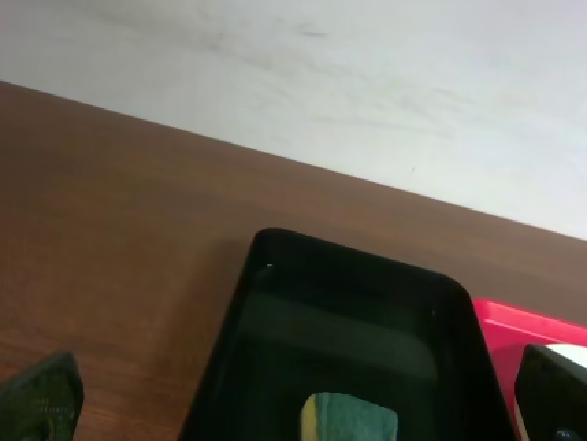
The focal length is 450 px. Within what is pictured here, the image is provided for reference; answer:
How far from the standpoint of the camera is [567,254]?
0.589 m

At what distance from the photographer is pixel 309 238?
380 millimetres

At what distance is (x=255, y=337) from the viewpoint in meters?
0.327

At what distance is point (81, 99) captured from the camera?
60.3 centimetres

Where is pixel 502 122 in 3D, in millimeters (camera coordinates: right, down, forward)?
(273, -127, 569)

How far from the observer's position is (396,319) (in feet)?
1.259

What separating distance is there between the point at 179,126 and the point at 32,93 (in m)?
0.197

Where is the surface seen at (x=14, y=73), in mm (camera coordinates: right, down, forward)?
(-373, -197, 593)

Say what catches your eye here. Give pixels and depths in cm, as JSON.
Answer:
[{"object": "sponge", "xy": [349, 426], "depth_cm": 24.8}]

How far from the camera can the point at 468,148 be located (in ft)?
1.939

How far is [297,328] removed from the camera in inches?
13.63

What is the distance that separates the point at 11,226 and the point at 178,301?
156mm

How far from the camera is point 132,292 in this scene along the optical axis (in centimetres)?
33.8

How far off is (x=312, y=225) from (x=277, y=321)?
6.39 inches

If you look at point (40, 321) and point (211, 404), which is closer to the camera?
point (211, 404)

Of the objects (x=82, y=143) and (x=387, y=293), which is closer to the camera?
(x=387, y=293)

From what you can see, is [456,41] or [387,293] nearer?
[387,293]

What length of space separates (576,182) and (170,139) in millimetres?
556
